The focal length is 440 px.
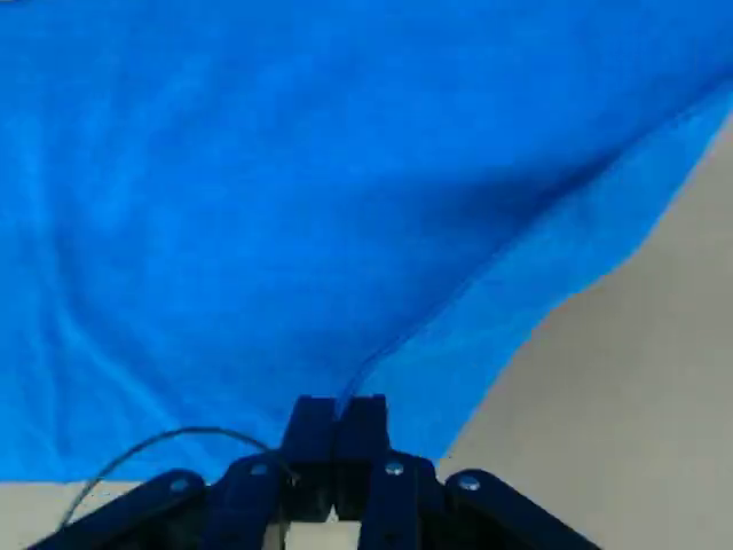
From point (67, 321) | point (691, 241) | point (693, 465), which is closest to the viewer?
point (691, 241)

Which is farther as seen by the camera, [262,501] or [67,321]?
[67,321]

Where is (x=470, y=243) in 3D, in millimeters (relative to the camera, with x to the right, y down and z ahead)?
(57, -21, 252)

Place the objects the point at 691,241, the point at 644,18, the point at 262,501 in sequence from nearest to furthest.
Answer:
1. the point at 262,501
2. the point at 644,18
3. the point at 691,241

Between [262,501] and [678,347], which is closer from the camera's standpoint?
[262,501]

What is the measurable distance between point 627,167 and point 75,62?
1.010ft

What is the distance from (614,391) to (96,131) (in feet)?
1.16

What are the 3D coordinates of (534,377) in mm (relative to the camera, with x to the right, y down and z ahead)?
(103, 61, 276)

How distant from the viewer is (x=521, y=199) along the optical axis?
240 millimetres

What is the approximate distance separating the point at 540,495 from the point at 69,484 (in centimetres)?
38.5

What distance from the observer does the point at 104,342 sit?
317mm

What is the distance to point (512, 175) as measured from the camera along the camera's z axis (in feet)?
0.78

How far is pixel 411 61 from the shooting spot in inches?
8.82

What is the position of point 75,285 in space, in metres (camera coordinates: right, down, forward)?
(-0.204, 0.004, 0.304)

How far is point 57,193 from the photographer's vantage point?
281 mm

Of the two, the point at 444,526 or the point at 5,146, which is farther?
the point at 5,146

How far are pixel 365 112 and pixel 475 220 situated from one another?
0.08 m

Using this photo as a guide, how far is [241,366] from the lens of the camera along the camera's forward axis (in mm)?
306

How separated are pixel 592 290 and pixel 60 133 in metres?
0.33

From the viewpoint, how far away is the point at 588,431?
28.4cm

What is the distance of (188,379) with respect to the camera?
318 mm

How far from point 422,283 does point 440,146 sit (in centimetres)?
7.9

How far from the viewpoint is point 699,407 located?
0.27m
